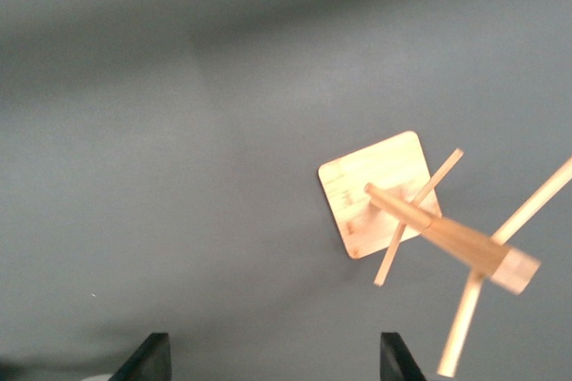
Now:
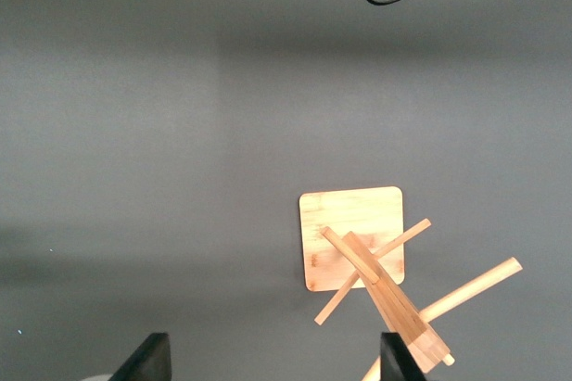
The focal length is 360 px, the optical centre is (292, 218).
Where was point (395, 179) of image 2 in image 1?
[406, 124]
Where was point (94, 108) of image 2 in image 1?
[90, 145]
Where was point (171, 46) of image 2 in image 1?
[147, 59]
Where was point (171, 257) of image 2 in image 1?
[209, 267]
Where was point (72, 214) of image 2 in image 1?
[102, 254]
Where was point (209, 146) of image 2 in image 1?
[213, 147]
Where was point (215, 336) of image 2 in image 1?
[275, 331]
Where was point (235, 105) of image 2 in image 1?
[227, 98]
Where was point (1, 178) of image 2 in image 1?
[24, 240]
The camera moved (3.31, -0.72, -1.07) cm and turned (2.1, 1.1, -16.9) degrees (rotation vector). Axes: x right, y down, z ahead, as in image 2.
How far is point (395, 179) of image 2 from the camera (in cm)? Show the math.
Same point in image 1: (406, 124)
Lens distortion: small
Corrected for the turn = (406, 124) rotated by (-2.1, -1.1, 16.9) degrees = (418, 174)
Shift in x = 418 - 395 = 23 px
Pixels from centre = 418 - 292 = 126 px
Depth = (focal length * move right - pixels from centre * move ahead) / shift = (360 * 3.31 - 126 * (-1.07)) / 23 = (1191.6 - (-134.82)) / 23 = 1326.42 / 23 = 57.7 cm
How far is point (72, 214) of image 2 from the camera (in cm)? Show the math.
Same point in image 1: (102, 254)
Lens distortion: small
Corrected for the turn = (102, 254) rotated by (-2.1, -1.1, 16.9) degrees = (89, 209)
Shift in x = 89 - 72 = 17 px
Pixels from centre = 89 - 292 = -203 px
Depth = (focal length * move right - pixels from centre * move ahead) / shift = (360 * 3.31 - (-203) * (-1.07)) / 17 = (1191.6 - 217.21) / 17 = 974.39 / 17 = 57.3 cm
